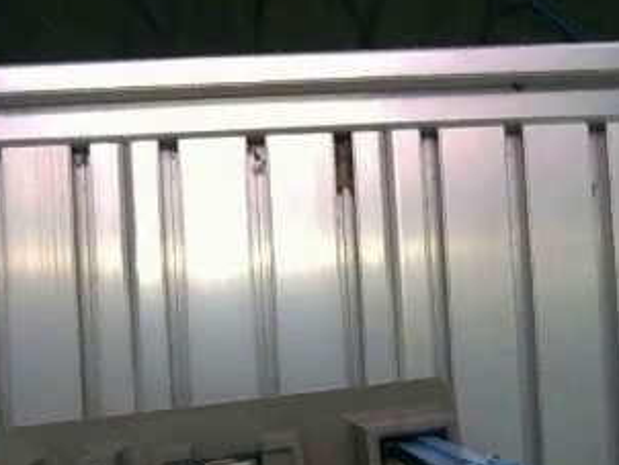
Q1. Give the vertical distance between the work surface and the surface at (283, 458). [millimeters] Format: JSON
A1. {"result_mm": 16}

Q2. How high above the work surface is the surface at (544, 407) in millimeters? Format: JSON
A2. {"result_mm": 0}

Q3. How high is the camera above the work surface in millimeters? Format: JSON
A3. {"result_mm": 369}

